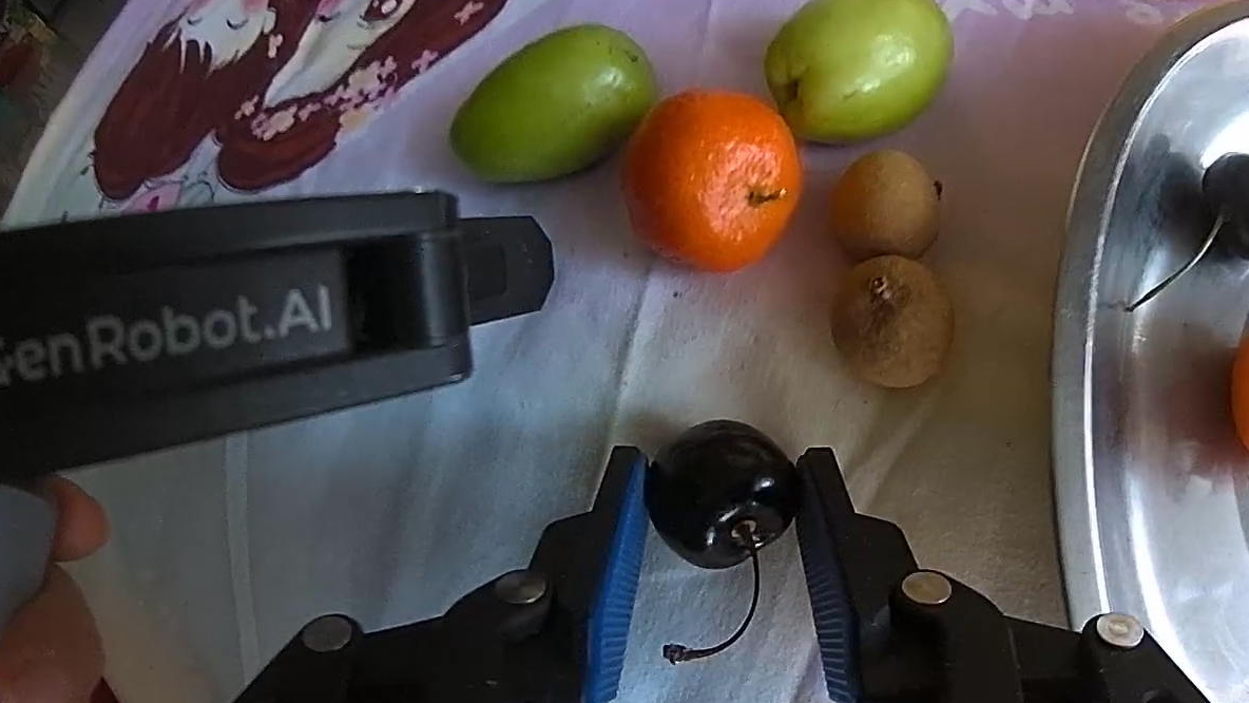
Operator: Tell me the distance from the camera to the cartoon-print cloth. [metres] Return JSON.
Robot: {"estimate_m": 0.223}
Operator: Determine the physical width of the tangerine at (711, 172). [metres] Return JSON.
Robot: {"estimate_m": 0.037}
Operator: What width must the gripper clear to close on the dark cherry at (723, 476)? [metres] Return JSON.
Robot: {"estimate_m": 0.026}
